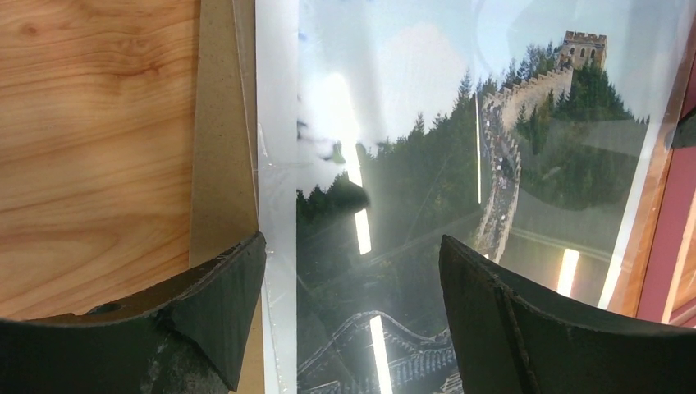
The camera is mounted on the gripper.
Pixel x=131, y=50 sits twelve centimetres from the camera.
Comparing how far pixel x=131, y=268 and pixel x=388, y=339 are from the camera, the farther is pixel x=388, y=339.
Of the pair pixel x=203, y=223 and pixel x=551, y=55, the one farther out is pixel x=551, y=55.
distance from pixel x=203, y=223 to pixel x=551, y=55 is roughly twenty centimetres
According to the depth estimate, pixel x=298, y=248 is sixteen centimetres from the camera.
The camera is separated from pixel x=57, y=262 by thirteen centimetres.
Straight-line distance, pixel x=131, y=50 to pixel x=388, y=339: eighteen centimetres.
